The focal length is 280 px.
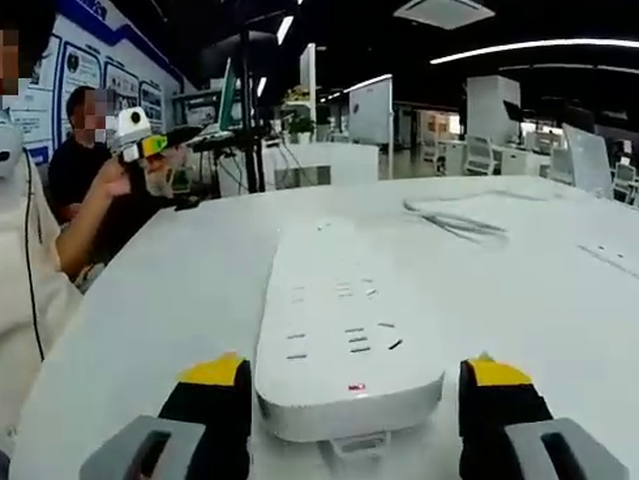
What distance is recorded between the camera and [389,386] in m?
0.080

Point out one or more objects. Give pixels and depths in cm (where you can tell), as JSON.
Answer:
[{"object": "white table", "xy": [617, 339]}, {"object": "long white power strip", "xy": [343, 313], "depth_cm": 12.1}]

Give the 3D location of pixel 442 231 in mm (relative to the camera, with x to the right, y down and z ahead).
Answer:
(152, -11, 317)

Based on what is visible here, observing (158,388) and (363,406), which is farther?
(158,388)

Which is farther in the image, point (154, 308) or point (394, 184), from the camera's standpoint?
point (394, 184)

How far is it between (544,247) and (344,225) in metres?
0.249

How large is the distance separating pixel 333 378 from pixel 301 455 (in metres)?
0.044

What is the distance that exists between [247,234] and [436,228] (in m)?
0.239

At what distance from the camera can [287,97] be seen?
3.214m

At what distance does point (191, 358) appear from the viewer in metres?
0.144

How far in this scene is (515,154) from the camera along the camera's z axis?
104.89 inches

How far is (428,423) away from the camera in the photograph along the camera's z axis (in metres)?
0.097

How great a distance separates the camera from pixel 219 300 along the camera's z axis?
20.3 centimetres

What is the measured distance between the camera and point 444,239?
0.293 meters

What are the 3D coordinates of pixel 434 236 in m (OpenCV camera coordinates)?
(0.134, -0.004, 0.301)

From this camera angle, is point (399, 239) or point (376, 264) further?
point (399, 239)

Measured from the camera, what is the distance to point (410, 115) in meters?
5.103
